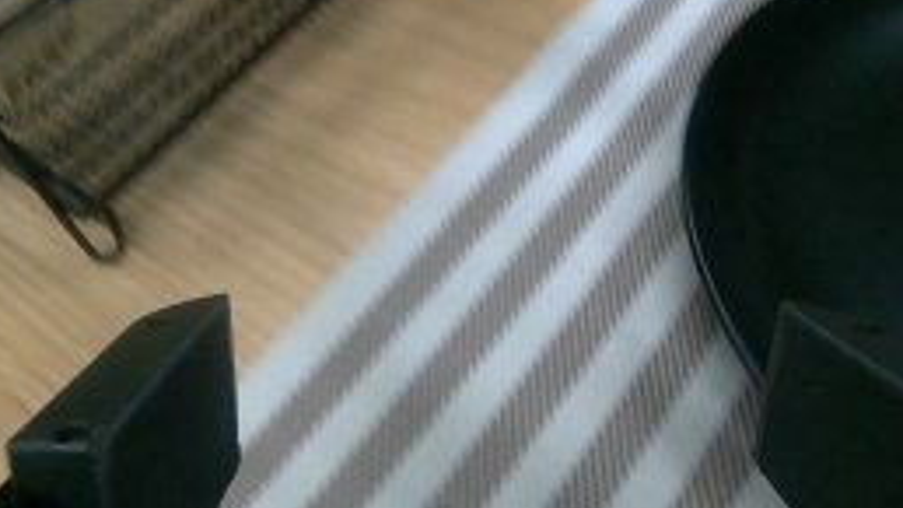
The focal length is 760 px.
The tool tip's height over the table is 7.5 centimeters.
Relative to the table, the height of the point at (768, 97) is 1.7 centimeters.
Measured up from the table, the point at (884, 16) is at 1.6 centimeters.
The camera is 17.5 centimeters above the table.
